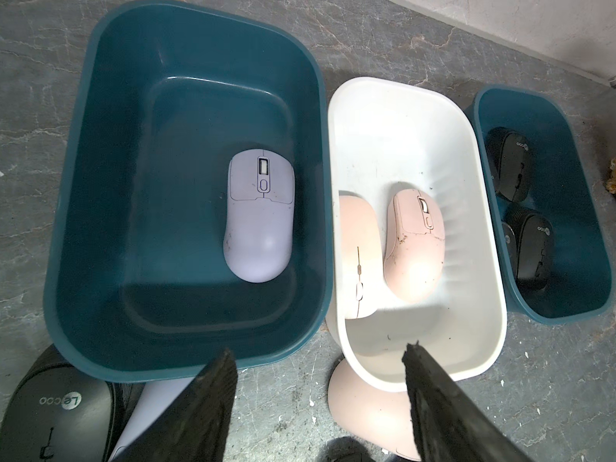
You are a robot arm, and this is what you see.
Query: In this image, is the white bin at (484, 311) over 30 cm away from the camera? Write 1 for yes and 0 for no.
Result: 0
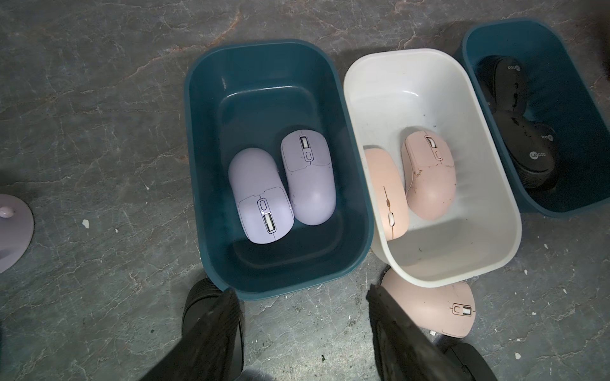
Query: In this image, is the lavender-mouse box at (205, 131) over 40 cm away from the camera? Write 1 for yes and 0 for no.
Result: 0
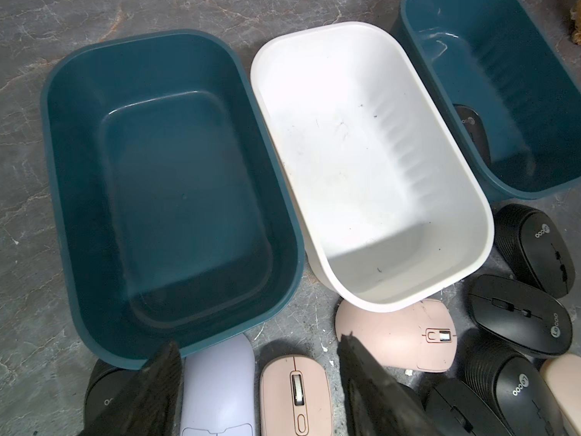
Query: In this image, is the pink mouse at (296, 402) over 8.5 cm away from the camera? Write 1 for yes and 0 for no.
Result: 1
